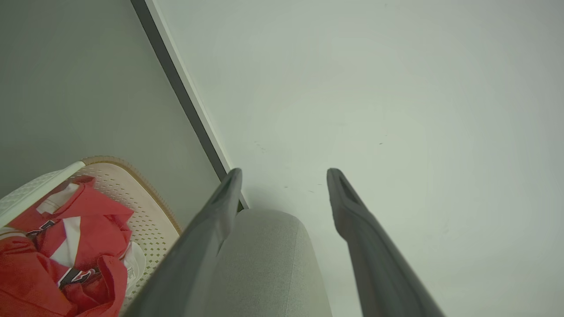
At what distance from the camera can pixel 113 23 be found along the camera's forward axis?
0.49 m

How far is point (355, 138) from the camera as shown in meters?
0.65

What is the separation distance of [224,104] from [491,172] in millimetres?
841

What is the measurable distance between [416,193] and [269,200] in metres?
0.52

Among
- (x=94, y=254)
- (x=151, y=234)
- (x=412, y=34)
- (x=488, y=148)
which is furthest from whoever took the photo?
(x=488, y=148)

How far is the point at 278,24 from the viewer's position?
19.99 inches

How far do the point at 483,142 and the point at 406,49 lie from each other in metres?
0.36

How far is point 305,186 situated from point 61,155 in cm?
64.0

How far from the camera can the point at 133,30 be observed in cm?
54.6

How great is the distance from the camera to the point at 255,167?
749 millimetres

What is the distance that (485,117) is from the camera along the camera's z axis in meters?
0.56

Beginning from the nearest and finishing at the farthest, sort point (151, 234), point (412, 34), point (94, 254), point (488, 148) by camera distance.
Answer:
point (94, 254)
point (151, 234)
point (412, 34)
point (488, 148)

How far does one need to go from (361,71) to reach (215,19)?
38.7 cm

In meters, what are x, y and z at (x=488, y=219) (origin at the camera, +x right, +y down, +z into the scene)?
(0.715, 0.179, 0.718)

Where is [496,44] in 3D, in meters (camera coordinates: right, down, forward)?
(0.494, -0.290, 0.464)

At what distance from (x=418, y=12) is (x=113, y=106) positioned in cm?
72.6

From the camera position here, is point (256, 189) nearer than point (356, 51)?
No

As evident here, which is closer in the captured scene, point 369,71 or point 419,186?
point 369,71

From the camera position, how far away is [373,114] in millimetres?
601

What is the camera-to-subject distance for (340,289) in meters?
1.08

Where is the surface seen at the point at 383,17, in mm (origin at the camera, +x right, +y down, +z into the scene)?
(228, -346, 475)

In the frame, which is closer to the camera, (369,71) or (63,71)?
(63,71)

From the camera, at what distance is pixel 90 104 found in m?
0.43
